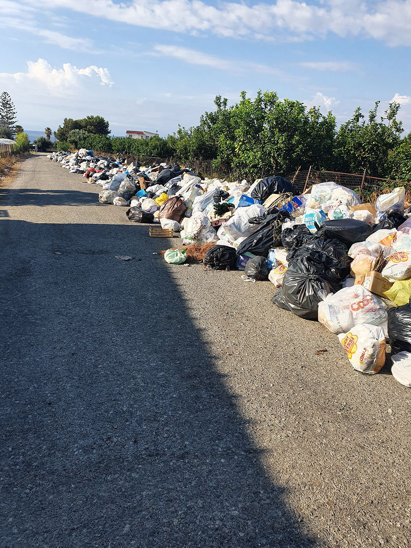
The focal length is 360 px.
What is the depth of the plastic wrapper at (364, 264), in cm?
457.4
